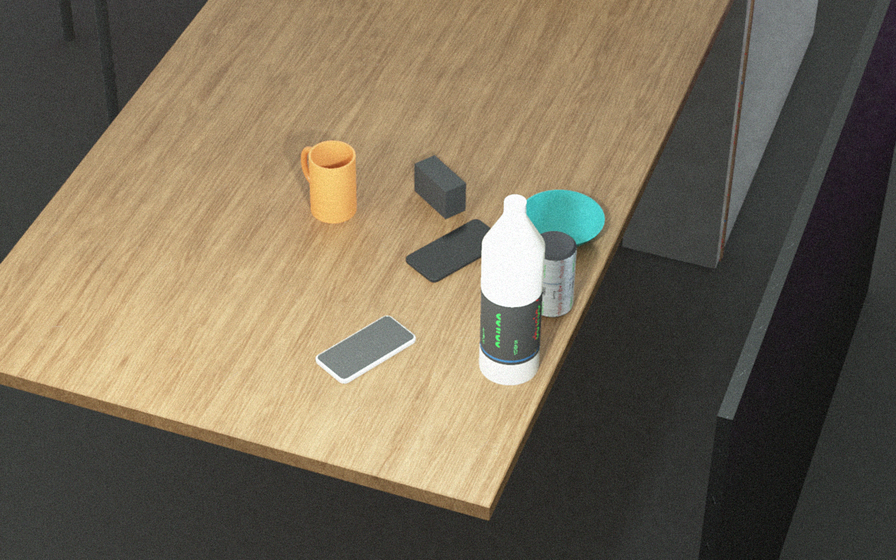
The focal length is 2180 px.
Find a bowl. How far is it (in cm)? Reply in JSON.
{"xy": [565, 214], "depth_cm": 345.1}
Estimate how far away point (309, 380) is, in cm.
317.5
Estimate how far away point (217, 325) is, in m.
3.260
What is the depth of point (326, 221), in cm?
343.8
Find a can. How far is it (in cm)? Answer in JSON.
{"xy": [558, 274], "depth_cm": 321.7}
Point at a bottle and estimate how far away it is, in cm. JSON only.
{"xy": [511, 297], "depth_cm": 305.6}
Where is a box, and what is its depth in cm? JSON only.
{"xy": [439, 187], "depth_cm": 342.0}
